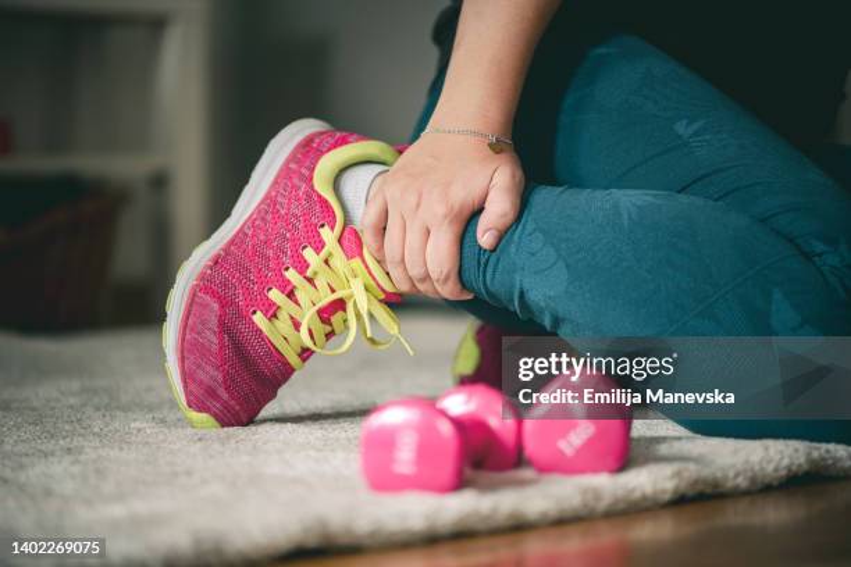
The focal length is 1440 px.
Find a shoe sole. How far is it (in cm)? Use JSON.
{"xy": [216, 243], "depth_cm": 113.7}
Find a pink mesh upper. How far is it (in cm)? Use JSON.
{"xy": [242, 286], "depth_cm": 110.3}
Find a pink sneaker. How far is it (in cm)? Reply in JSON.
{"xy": [274, 281], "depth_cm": 109.8}
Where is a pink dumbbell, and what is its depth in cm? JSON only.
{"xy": [438, 439], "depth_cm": 86.1}
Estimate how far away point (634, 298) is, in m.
0.973
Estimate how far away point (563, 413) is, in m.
0.918
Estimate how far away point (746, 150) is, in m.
1.037
